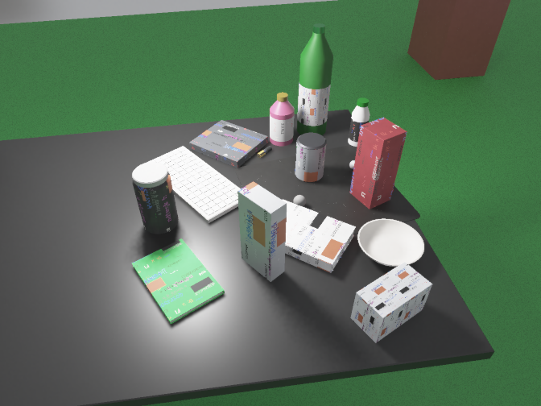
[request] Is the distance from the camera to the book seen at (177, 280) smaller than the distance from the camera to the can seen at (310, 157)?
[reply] yes
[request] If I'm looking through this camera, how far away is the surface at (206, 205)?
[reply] around 1.029 metres
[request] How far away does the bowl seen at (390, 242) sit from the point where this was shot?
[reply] around 0.963 metres
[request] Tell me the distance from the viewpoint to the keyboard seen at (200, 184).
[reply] around 1.089 metres
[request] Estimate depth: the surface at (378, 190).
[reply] around 1.020 metres
